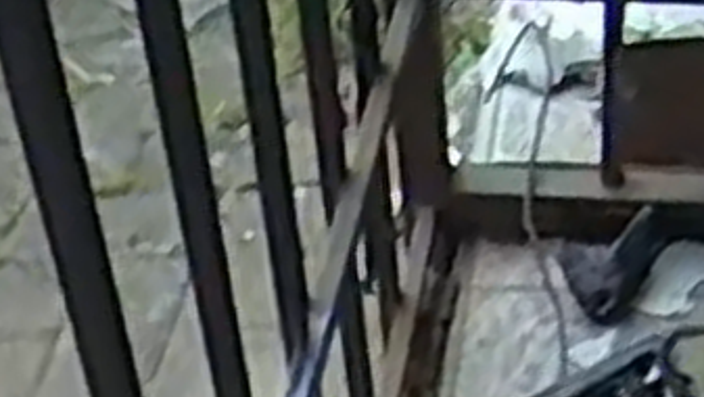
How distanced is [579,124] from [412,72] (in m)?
0.209

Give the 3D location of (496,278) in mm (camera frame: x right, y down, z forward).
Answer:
(106, 59, 1181)

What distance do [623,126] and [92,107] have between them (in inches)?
18.84

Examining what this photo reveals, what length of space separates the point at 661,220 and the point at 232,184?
47.8cm

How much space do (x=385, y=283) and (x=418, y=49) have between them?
16.9 centimetres

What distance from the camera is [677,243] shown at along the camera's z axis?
3.847 feet

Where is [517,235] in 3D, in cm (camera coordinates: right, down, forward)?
(12.9, 2.9, 125.2)

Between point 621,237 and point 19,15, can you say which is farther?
point 621,237

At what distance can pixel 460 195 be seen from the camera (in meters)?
1.225

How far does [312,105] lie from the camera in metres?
0.884

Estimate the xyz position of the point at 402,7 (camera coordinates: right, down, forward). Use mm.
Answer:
(34, -131, 1101)

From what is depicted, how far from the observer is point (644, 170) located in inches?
46.58

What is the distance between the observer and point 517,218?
123.6 centimetres

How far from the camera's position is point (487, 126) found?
1.361 meters

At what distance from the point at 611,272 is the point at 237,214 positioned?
1.253 feet

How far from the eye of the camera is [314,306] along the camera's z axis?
853 millimetres

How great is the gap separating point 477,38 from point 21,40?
3.885 feet

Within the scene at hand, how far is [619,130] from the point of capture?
3.781 ft

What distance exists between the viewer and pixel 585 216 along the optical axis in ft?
3.930

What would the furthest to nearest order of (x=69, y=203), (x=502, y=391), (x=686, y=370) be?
1. (x=502, y=391)
2. (x=69, y=203)
3. (x=686, y=370)

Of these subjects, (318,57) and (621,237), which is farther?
(621,237)

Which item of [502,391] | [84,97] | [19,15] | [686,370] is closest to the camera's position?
[686,370]

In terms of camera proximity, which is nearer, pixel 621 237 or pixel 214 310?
pixel 214 310
